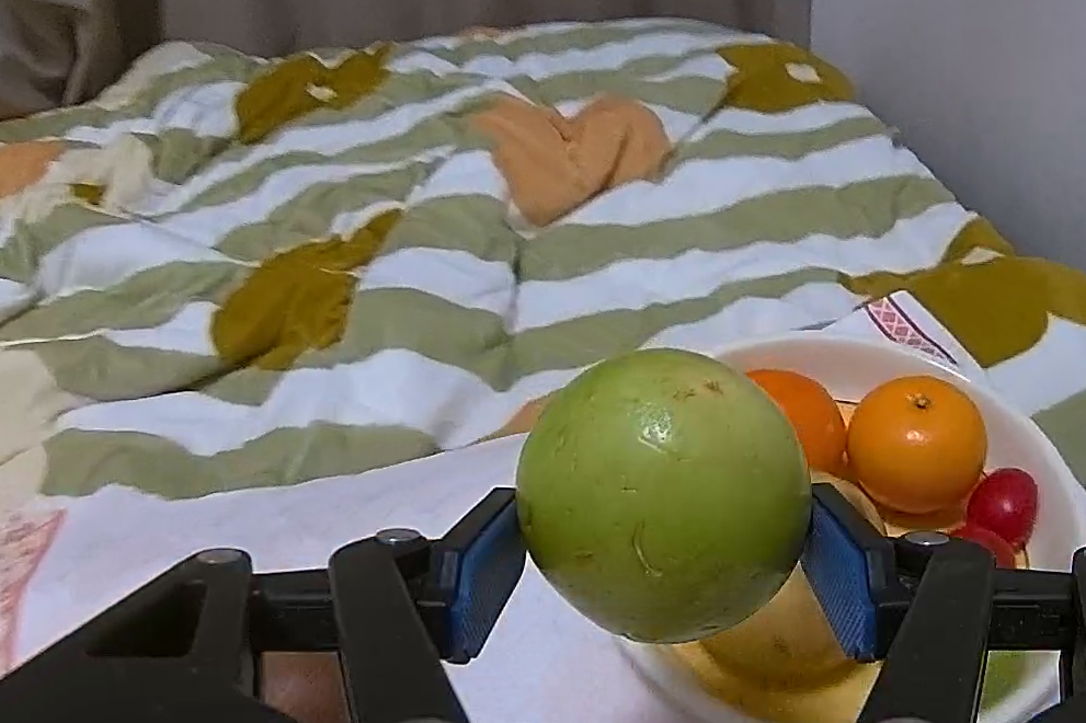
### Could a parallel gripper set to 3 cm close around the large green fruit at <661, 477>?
No.

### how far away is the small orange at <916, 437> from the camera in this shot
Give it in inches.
12.1 in.

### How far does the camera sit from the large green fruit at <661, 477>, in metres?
0.121 m.

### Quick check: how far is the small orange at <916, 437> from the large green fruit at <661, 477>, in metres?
0.211 m.

